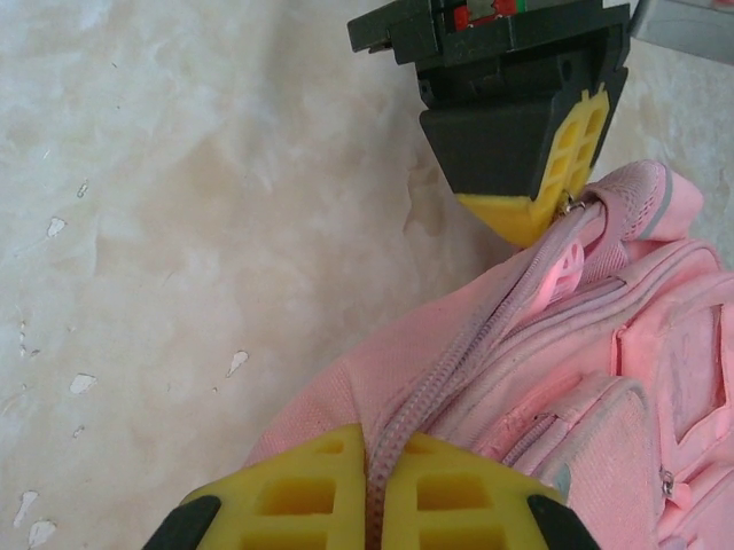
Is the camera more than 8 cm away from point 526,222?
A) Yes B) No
A)
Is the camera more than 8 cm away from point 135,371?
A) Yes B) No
A)
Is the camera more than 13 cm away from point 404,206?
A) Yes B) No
A)
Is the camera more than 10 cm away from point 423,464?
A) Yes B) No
B)
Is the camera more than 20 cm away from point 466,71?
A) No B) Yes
A)
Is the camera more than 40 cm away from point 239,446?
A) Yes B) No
B)
